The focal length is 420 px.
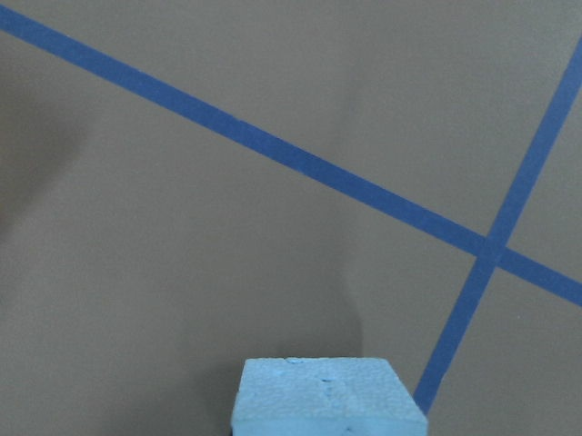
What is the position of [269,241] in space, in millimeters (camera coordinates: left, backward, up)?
(10, -191, -10)

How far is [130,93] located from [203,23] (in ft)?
0.147

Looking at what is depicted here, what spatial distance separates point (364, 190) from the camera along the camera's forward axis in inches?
7.58

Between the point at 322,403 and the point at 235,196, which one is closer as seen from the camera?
the point at 322,403

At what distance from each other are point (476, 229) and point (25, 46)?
21.8 centimetres

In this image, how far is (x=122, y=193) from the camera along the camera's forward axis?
0.188 metres

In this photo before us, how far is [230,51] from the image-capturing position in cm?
18.8

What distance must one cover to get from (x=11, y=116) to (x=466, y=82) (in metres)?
0.205

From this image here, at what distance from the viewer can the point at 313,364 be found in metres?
0.158

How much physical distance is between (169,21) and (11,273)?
13.2 cm

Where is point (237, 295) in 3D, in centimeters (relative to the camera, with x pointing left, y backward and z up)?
(2.4, -19.0, -3.4)

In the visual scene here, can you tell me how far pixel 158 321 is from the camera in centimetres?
18.9

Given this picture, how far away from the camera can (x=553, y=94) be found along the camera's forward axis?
0.642 ft

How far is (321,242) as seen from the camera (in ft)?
0.630

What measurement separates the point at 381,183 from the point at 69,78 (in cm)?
14.6

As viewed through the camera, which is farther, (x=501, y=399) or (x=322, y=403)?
(x=501, y=399)

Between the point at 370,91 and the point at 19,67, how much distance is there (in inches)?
6.13

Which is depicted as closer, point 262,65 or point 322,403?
point 322,403

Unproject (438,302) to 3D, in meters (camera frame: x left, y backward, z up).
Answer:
(-0.068, -0.195, -0.038)

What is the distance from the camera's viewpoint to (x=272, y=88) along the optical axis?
0.622ft

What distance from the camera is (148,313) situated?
18.9cm
